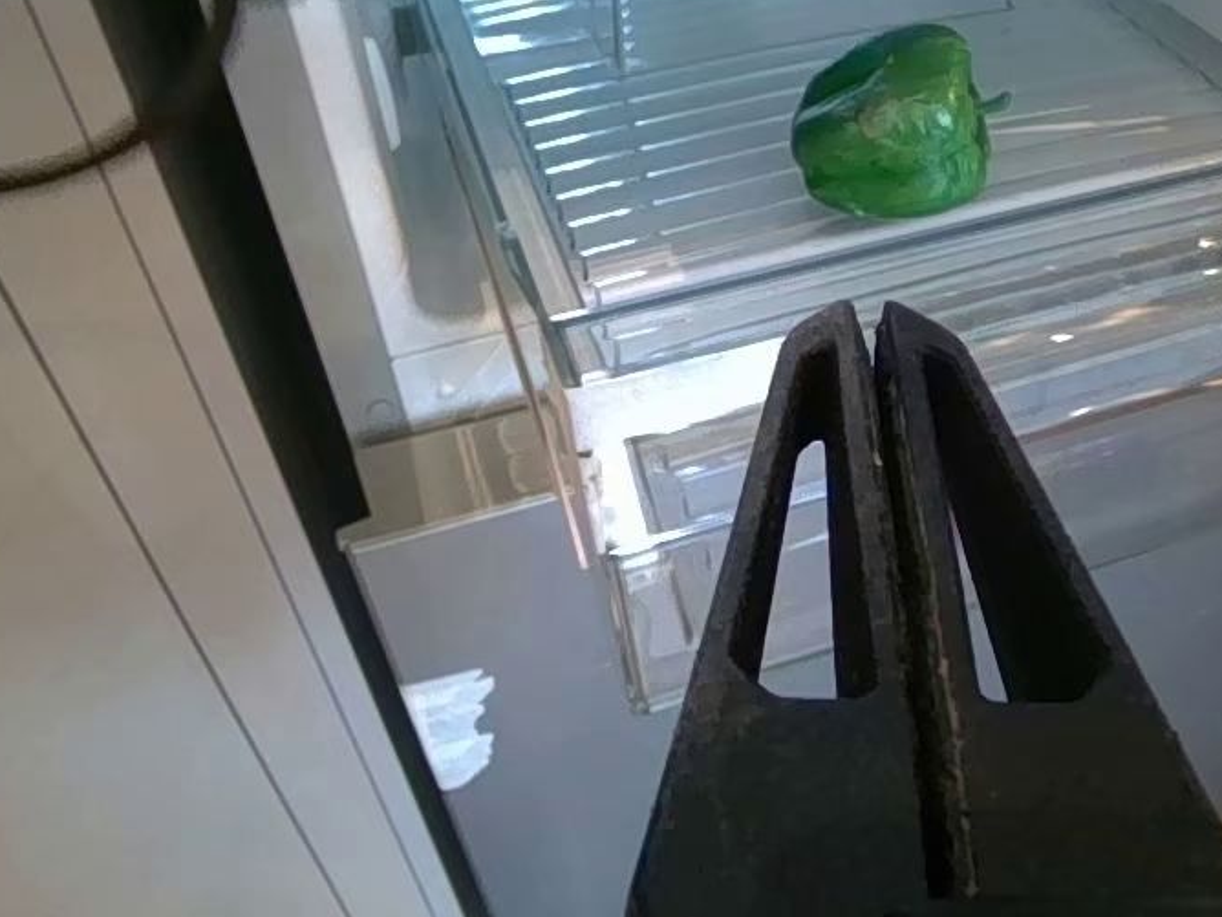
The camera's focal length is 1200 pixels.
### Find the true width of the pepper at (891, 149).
3.3 inches

